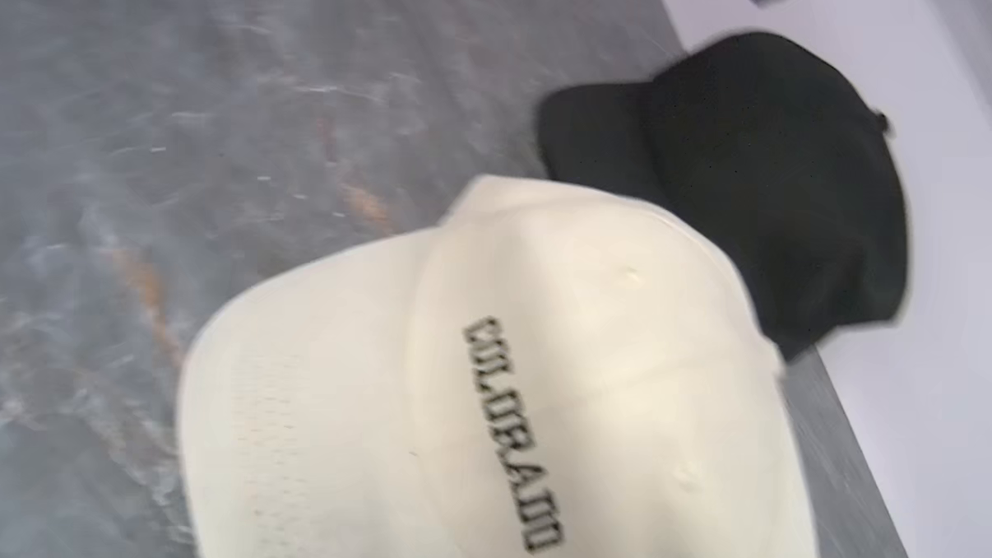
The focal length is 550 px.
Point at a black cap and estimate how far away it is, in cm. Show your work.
Location: (744, 141)
Edge pixels: (641, 82), (905, 286)
Size in pixels = sqrt((905 - 641)^2 + (286 - 82)^2) = 334 px
Real size ≈ 20.4 cm
Distance = focal length * real size / size in pixels = 550 * 20.4 / 334 = 33.6 cm
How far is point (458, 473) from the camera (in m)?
0.202
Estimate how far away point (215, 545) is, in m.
0.186
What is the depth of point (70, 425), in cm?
17.7
